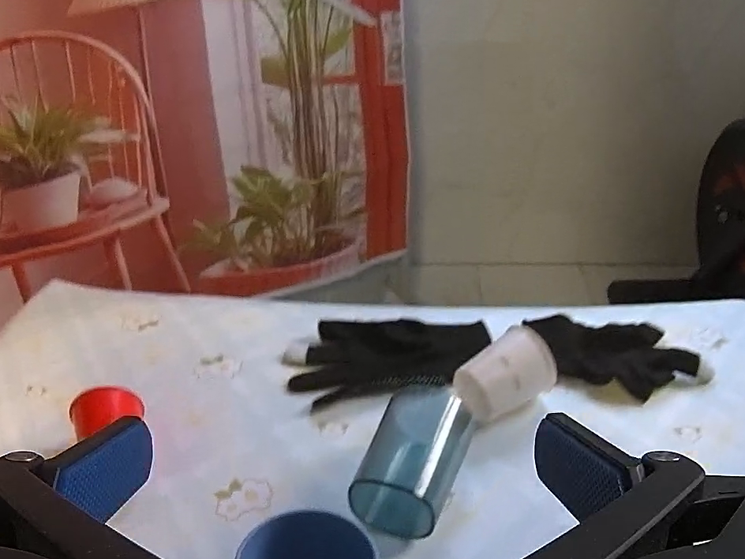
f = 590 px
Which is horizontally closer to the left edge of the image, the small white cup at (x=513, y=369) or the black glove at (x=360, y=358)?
the black glove
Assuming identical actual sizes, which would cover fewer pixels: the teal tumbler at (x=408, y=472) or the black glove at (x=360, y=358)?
the black glove
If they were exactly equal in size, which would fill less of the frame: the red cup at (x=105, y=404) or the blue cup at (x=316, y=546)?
the red cup
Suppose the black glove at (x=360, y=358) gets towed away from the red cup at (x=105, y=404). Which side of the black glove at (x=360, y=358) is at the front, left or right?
right
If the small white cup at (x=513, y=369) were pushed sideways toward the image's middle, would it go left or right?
left
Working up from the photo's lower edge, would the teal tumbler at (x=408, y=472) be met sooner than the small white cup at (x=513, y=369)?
yes
